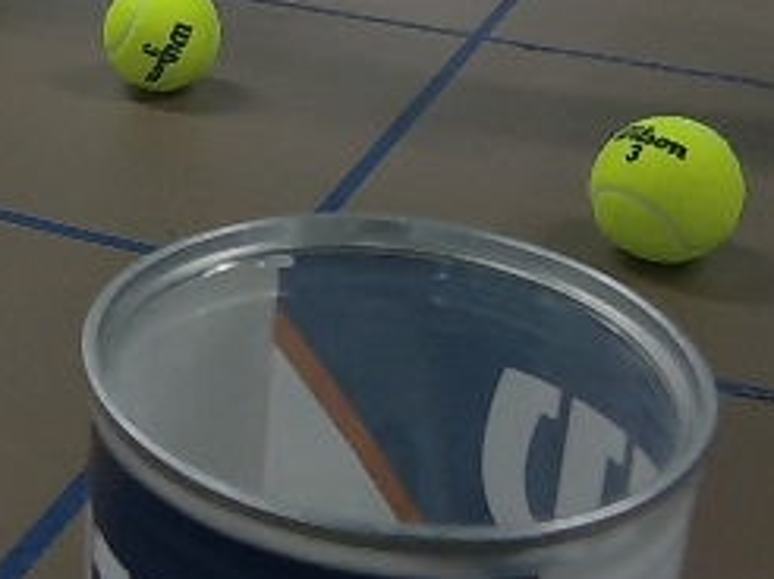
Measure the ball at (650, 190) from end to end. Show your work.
True size: about 6.8 cm
Edge pixels: (589, 190), (744, 190)
Size in pixels = 744 - 589 = 155 px
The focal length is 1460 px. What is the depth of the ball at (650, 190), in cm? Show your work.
Depth = focal length * true size / size in pixels = 1460 * 6.8 / 155 = 64.1 cm
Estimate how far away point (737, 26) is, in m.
1.05
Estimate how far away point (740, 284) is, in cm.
67.1
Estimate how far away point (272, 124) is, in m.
0.82
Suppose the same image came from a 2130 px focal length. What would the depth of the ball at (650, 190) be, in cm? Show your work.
Depth = focal length * true size / size in pixels = 2130 * 6.8 / 155 = 93.4 cm
